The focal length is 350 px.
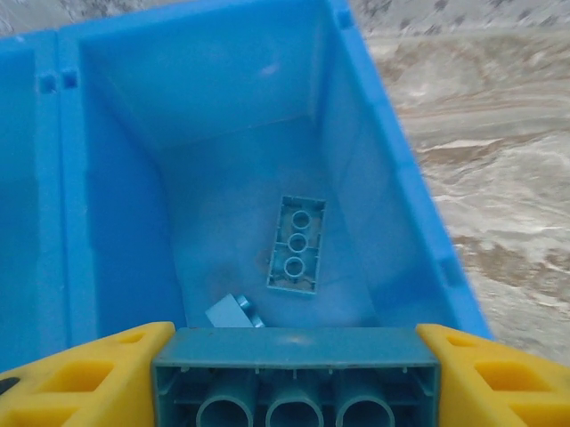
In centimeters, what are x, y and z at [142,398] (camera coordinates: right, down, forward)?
(-2.9, 3.6, 6.8)

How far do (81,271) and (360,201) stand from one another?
0.483 feet

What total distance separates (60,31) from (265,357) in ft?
0.659

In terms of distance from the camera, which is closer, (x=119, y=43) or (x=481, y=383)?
(x=481, y=383)

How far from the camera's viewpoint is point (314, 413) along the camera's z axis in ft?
0.253

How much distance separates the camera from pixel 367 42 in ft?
1.049

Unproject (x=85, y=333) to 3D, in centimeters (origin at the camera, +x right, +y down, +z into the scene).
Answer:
(-7.7, 4.5, 13.0)

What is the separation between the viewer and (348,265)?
0.243 meters

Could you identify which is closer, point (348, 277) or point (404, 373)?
point (404, 373)

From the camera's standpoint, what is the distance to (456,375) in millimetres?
68

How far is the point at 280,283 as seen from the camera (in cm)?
23.4

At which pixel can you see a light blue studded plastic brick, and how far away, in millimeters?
[293, 388], 76 millimeters

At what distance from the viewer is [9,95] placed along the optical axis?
197 millimetres

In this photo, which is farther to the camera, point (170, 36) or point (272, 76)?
point (272, 76)

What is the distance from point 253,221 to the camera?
0.845 ft

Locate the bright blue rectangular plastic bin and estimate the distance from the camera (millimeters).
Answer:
(396, 187), 155 millimeters

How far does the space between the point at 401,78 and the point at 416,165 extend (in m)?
0.187

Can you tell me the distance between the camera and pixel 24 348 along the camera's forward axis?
231 millimetres

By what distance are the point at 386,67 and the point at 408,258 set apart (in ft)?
0.709
